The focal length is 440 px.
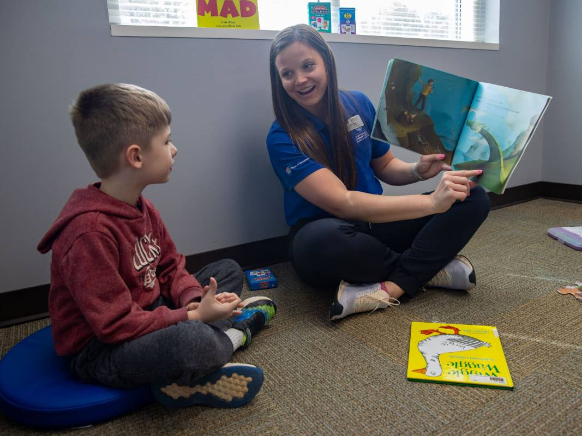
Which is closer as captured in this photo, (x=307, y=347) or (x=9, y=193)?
(x=307, y=347)

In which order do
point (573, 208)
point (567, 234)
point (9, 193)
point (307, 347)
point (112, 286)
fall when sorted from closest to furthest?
point (112, 286) < point (307, 347) < point (9, 193) < point (567, 234) < point (573, 208)

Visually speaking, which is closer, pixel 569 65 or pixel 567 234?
pixel 567 234

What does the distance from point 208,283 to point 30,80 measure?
2.38ft

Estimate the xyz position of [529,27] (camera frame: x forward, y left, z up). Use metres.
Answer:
(2.26, -1.23, 0.98)

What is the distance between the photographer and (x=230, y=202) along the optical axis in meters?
1.55

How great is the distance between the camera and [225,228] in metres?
1.55

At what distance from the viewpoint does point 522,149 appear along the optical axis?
0.98 metres

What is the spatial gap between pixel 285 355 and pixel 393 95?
0.70 metres

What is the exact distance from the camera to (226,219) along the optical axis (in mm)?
1552

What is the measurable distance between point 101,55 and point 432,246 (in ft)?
3.53

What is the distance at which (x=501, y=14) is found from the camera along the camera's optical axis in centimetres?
215

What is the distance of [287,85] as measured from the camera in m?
1.23

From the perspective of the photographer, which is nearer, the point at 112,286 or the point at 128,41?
the point at 112,286

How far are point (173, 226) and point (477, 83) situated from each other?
991 millimetres

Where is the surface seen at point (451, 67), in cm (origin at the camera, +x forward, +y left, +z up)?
(205, -74, 70)

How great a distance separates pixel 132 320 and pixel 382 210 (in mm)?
635

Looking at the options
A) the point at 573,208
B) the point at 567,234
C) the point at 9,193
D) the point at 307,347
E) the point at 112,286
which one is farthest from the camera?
the point at 573,208

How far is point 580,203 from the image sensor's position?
226 cm

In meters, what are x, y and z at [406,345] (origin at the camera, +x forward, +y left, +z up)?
(1.00, -0.26, -0.29)

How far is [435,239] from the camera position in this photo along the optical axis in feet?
3.93

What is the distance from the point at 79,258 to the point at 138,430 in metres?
0.32

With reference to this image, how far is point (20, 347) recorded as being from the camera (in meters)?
0.97
